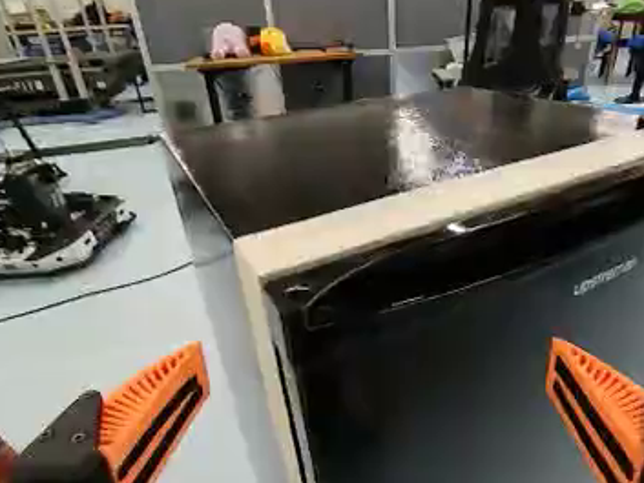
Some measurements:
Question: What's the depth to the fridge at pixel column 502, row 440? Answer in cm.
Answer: 31

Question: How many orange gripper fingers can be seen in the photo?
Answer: There are two orange gripper fingers.

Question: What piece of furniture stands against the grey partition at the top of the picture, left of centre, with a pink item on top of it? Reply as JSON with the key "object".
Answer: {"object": "table"}

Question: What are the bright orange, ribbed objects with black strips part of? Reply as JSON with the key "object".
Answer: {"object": "gripper"}

